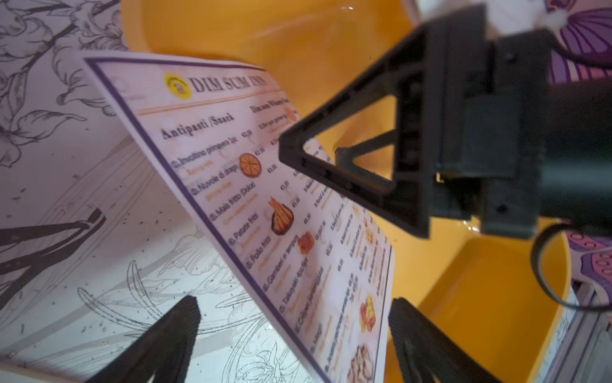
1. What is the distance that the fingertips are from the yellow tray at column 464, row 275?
24.4 centimeters
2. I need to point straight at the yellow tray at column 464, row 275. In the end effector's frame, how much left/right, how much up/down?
right: 19.1 centimeters / down: 10.4 centimeters
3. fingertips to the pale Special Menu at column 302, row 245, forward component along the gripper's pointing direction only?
2.7 centimeters
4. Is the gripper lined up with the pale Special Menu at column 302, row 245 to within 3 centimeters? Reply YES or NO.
YES
